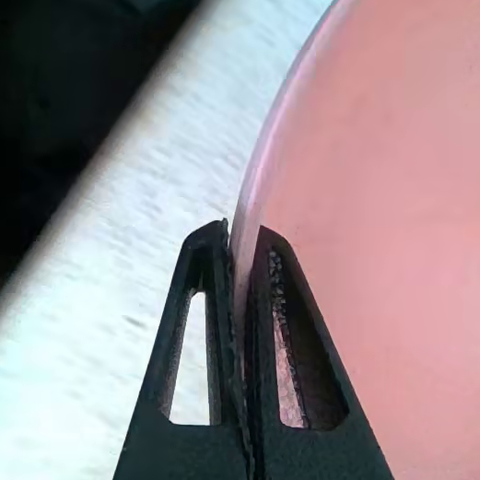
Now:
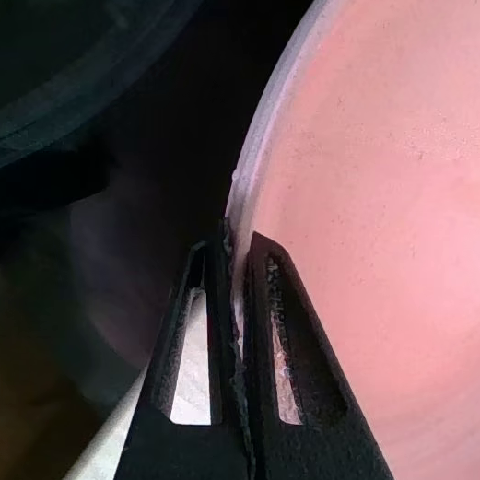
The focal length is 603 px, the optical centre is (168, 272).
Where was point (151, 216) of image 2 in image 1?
out of view
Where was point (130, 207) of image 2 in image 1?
out of view
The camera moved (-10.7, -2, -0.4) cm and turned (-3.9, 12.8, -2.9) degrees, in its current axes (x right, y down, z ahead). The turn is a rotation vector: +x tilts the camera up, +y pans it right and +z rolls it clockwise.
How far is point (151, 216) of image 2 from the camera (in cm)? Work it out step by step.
Same point in image 1: out of view, so can't triangulate
Estimated depth: about 17.4 cm
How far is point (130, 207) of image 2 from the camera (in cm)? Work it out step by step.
Same point in image 1: out of view, so can't triangulate
Estimated depth: about 17.0 cm
